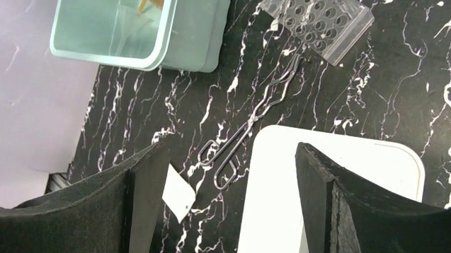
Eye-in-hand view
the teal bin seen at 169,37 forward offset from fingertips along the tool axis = 23.2 cm.
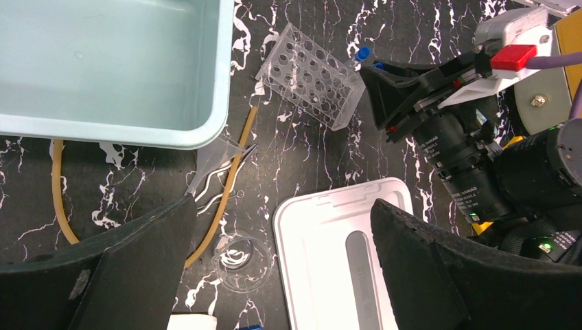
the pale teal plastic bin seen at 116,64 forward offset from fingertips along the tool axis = 21.7 cm.
